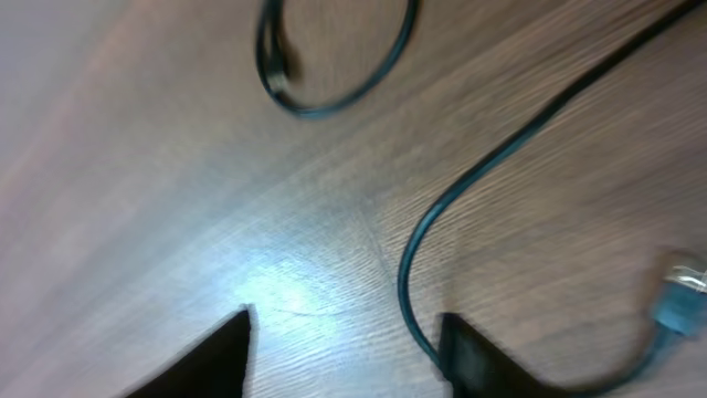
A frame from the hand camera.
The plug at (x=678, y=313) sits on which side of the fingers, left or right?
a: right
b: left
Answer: a
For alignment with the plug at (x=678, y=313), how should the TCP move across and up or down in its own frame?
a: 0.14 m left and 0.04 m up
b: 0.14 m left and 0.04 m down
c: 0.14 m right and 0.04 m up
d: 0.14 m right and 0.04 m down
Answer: d
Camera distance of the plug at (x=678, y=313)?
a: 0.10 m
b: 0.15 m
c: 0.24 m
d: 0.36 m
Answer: b
